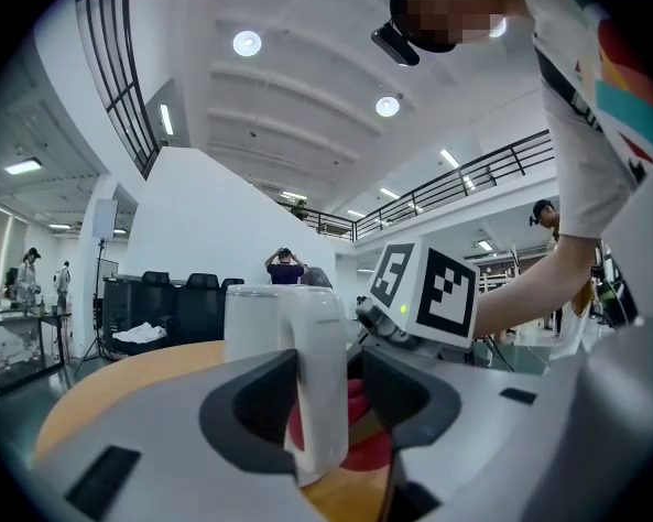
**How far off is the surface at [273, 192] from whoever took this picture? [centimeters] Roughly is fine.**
738cm

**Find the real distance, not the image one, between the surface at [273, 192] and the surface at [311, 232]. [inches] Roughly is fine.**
207in

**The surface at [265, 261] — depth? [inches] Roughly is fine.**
107in

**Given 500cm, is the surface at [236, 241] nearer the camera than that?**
Yes

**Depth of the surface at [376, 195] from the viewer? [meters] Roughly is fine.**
7.29m

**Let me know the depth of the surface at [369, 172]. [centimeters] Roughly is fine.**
580cm

